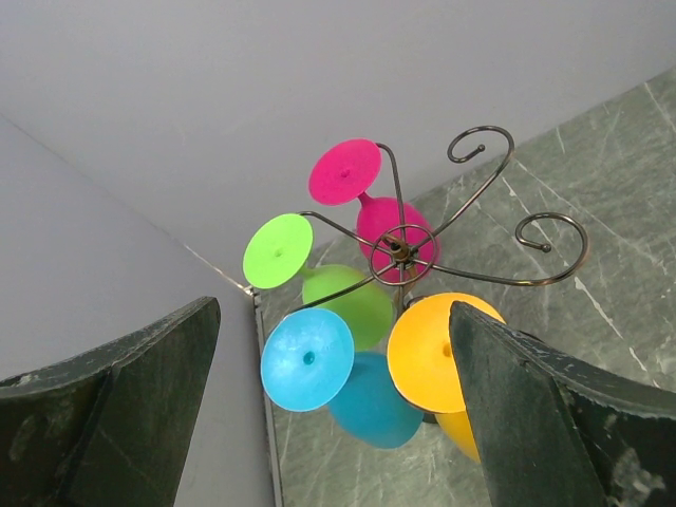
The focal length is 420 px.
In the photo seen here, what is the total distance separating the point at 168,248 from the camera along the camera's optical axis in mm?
691

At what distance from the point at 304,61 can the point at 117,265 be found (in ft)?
1.227

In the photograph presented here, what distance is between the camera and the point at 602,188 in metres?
0.618

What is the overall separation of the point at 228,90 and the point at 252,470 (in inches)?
21.60

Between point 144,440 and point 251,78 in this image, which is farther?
point 251,78

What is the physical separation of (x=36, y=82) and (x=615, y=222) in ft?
2.551

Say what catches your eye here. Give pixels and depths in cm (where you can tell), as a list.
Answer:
- central hub [398,250]: 31.5 cm
- green glass [278,250]
- blue glass [307,360]
- orange glass [428,352]
- pink glass [344,170]

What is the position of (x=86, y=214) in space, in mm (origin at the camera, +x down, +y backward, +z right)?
(-56, -555, -339)

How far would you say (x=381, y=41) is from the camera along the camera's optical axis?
0.546 metres

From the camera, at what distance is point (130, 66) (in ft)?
1.639

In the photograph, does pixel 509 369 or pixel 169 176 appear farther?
pixel 169 176

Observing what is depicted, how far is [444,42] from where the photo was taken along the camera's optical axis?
56.5 cm

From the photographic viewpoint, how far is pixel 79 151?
0.561m

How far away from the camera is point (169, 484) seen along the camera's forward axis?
11.1 centimetres

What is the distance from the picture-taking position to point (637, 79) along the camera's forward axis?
68.1cm

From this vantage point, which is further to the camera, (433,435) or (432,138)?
(432,138)

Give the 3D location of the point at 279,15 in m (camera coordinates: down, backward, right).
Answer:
(-0.291, -0.495, -0.069)

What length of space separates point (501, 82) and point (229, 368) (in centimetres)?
62.9
